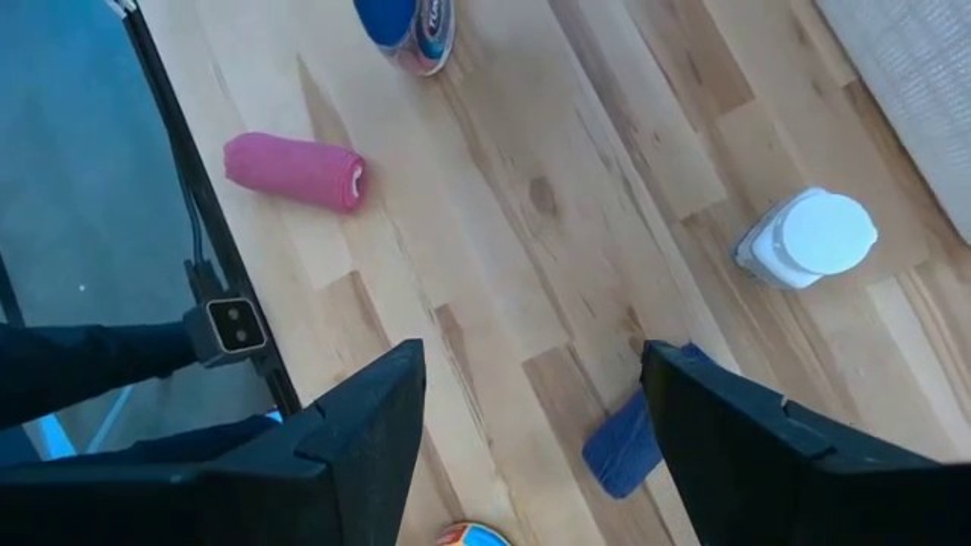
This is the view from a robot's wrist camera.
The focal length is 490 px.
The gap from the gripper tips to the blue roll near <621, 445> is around 226 mm.
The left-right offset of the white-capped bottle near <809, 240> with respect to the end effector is 145 mm to the right.
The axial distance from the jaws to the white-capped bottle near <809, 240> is 135 mm.
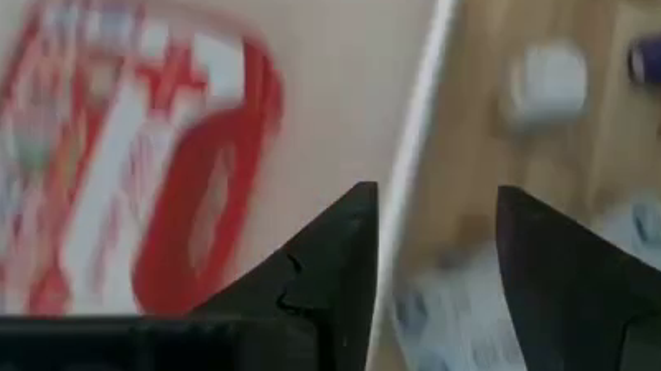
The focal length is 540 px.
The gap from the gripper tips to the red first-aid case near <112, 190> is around 278 mm.
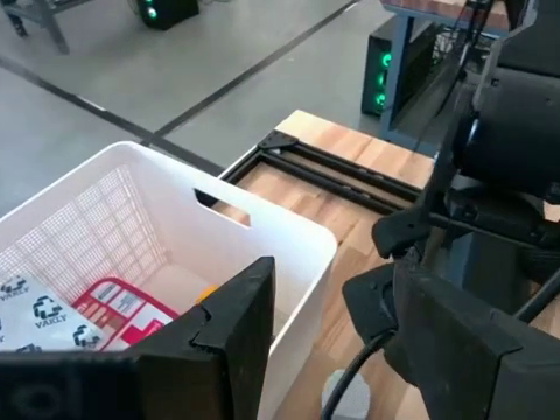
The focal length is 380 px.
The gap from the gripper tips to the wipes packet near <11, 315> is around 378 mm.
